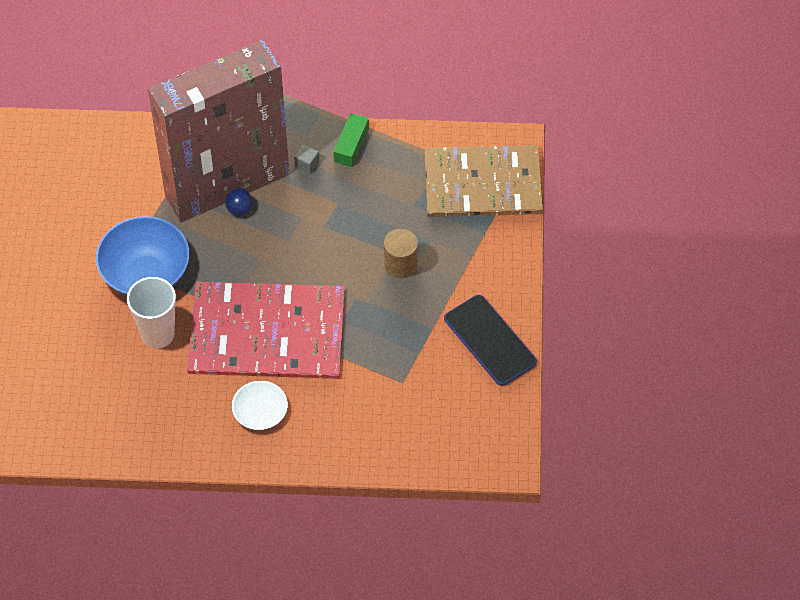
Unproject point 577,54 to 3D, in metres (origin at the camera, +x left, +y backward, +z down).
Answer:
(-0.369, -4.938, -0.511)

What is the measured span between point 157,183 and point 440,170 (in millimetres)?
442

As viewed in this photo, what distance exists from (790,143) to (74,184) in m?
1.719

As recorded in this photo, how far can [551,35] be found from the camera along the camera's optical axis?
195.43 inches

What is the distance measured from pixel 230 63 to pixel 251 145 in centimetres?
16.6

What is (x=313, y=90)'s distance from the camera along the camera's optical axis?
16.054 feet

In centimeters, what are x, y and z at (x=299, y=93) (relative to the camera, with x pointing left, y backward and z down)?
(20.7, -488.9, -42.6)

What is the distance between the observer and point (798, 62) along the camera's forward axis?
4.925m

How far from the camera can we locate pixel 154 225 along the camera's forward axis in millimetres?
3618

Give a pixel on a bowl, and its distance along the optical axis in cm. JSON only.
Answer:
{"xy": [259, 405], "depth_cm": 349.4}

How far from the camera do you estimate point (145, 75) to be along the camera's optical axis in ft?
16.125

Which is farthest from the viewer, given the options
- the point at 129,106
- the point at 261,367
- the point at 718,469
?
the point at 129,106

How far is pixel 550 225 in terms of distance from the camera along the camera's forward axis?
4719 mm

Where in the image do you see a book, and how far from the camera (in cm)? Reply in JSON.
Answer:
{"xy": [483, 181], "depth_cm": 368.8}

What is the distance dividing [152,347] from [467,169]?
56.9 centimetres

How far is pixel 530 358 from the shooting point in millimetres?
3529

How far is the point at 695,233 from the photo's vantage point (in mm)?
4708

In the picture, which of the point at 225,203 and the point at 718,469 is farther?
the point at 718,469

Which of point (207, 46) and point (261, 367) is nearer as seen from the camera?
point (261, 367)
